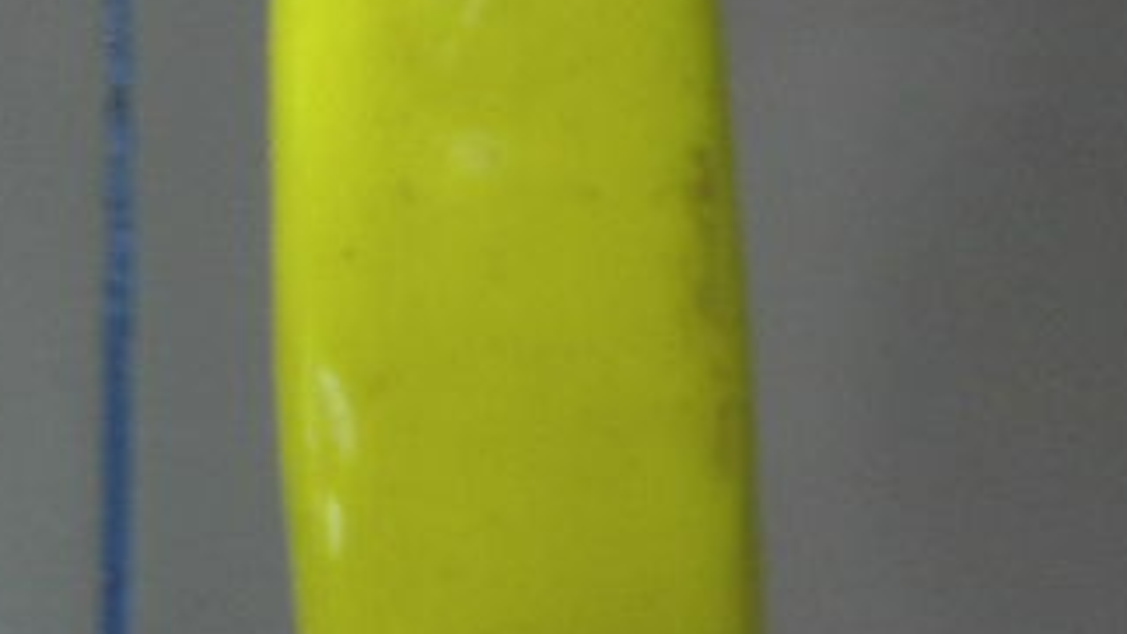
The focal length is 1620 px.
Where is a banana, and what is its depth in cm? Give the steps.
Location: (516, 401)
Endpoints: (275, 196), (730, 175)
Apparent span = √((730 − 275)² + (196 − 175)²) = 455 px
Actual span ≈ 3.8 cm
Depth = focal length × actual span ÷ apparent span = 1620 × 3.8 ÷ 455 = 13.5 cm
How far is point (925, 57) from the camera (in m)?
0.354
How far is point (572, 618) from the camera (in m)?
0.127
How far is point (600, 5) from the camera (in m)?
0.131
